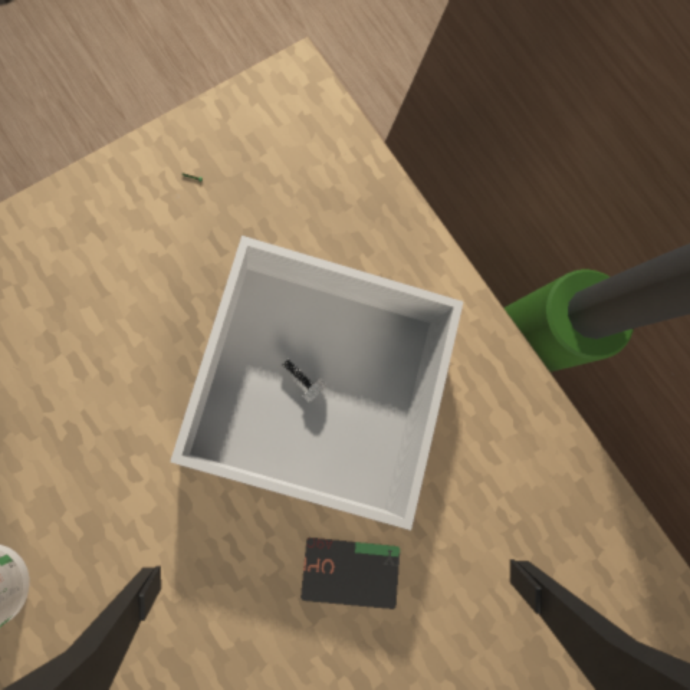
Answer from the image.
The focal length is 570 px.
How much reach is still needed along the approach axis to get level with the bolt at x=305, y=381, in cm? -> Along where the gripper points, the separation between its tips and the bolt at x=305, y=381 is 35.5 centimetres.
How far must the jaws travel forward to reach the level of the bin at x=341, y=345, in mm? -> In the gripper's forward direction, the gap from the tips to the bin at x=341, y=345 measures 380 millimetres.
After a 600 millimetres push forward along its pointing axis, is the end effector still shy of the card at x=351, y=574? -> no
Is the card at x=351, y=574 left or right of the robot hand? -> Relative to the end effector, the card at x=351, y=574 falls on the right.
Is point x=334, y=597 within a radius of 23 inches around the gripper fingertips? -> yes
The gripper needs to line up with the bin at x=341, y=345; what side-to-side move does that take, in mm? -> The side-to-side move that centers the gripper on the bin at x=341, y=345 is 32 millimetres right.
